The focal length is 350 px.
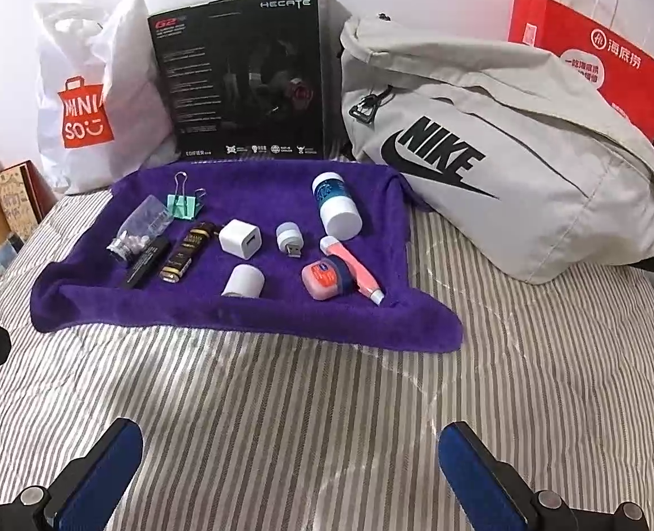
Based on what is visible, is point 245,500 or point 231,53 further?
point 231,53

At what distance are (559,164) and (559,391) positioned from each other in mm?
188

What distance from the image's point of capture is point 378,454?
0.21m

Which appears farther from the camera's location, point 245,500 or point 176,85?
point 176,85

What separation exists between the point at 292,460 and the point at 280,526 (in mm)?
46

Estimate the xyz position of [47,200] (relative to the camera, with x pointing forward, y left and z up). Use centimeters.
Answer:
(65.8, 68.4, 19.8)

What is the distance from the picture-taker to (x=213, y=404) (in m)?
0.23

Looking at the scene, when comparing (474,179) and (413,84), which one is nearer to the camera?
(474,179)

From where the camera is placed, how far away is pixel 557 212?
247 millimetres

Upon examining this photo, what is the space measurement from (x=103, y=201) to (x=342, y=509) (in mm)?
493

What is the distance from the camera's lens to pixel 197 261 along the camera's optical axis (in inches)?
12.87

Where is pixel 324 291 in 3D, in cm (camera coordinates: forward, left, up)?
(28.2, 0.2, -2.1)

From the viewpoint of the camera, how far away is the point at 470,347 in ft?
0.87

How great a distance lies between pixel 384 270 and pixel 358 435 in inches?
5.89

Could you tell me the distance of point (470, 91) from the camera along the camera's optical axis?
0.991ft

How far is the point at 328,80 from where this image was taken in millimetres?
390

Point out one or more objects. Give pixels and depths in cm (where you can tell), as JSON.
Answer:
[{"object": "red paper bag", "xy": [612, 67]}, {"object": "grey Nike fabric bag", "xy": [510, 163], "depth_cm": 26.9}]

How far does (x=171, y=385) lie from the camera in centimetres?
24.1
